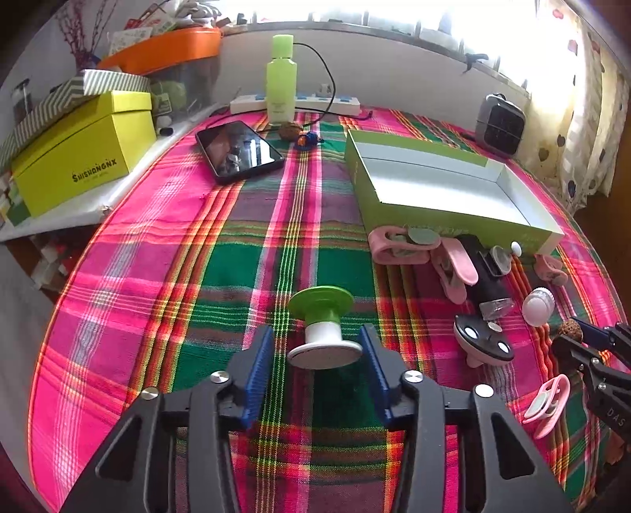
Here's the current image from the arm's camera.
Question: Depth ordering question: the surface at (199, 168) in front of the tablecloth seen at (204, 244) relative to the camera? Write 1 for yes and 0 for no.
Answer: 0

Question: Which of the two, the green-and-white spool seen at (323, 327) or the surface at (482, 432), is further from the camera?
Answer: The green-and-white spool seen at (323, 327)

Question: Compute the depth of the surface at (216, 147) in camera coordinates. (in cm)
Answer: 24.9cm

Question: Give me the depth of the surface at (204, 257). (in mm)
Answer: 159mm

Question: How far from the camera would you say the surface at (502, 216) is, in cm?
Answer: 21.8cm

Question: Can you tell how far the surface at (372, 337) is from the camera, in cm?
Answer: 10.2cm

